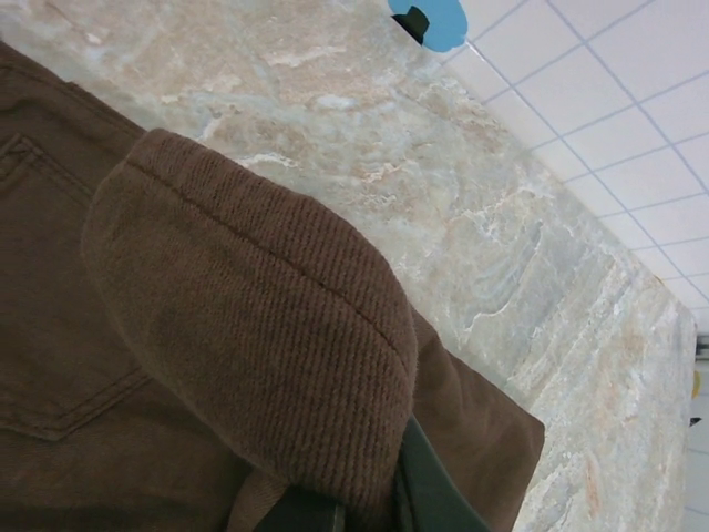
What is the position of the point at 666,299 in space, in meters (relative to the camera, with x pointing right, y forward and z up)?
(0.416, 0.584, -0.044)

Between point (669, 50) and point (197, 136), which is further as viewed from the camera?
point (669, 50)

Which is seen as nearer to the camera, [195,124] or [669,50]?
[195,124]

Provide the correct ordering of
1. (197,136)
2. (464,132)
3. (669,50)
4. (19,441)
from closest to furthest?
1. (19,441)
2. (197,136)
3. (669,50)
4. (464,132)

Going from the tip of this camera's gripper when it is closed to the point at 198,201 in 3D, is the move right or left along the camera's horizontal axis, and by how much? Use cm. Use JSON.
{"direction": "left", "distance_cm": 3.4}

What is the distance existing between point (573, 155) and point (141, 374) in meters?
0.457

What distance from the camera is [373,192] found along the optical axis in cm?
36.3

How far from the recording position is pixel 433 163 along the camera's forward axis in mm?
404

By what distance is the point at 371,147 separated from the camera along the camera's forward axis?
0.370 meters

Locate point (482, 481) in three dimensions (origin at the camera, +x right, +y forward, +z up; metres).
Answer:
(0.098, 0.346, -0.171)

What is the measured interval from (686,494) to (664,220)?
0.384 m

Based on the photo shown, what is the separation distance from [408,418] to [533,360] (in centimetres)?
39.2

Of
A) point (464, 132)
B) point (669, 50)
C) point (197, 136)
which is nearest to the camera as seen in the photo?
point (197, 136)

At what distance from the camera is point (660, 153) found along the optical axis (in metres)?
0.424

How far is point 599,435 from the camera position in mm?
463

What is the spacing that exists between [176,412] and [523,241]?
0.359 metres

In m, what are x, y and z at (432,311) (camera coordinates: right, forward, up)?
(0.063, 0.374, -0.038)

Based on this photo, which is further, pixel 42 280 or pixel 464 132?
pixel 464 132

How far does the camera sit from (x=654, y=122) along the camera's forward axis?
0.400 metres

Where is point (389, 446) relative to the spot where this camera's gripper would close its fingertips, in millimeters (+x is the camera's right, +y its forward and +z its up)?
(3, -26, 6)

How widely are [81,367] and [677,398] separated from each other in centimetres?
65.9

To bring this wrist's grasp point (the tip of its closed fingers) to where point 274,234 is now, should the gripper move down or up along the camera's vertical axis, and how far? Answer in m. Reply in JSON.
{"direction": "up", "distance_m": 0.041}

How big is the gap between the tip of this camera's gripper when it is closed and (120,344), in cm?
19.4

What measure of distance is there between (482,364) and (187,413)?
0.838 ft

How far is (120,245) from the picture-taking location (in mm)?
91

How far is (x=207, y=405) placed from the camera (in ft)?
0.265

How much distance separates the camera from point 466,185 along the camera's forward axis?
16.61 inches
